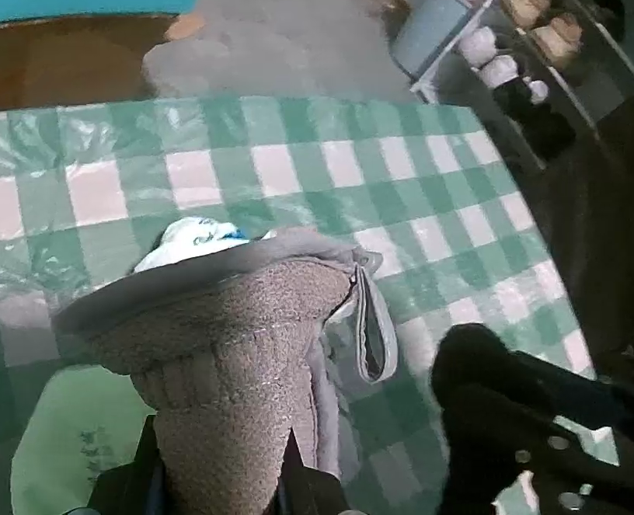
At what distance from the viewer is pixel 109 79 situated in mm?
499

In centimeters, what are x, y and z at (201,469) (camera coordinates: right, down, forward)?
(-2.2, 4.2, 8.6)

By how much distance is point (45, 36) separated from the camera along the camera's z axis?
368mm

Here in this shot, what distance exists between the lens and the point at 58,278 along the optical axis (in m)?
0.209

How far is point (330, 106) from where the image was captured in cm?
34.9

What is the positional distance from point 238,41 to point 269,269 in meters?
1.014

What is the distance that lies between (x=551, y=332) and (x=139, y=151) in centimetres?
36.2

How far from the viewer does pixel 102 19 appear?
1.307 feet

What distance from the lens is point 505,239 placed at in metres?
0.407

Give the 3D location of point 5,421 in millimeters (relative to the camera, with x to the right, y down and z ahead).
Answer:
(-134, 71, 167)

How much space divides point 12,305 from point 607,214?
0.863 m

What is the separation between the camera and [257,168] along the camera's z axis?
0.301m

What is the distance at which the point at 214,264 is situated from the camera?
0.088 metres

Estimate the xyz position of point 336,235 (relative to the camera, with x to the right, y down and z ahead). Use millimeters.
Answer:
(13, -14, 318)

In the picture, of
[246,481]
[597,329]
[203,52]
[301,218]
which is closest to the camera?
[246,481]

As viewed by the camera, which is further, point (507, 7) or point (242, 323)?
point (507, 7)

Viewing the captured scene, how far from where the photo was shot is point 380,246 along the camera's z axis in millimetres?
337

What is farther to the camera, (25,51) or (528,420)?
(25,51)

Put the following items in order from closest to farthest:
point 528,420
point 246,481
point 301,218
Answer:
point 246,481
point 528,420
point 301,218

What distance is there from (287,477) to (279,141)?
25.7 cm

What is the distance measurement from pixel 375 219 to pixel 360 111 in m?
0.091

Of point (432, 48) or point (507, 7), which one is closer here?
point (507, 7)

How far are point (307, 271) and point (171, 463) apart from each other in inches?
2.04
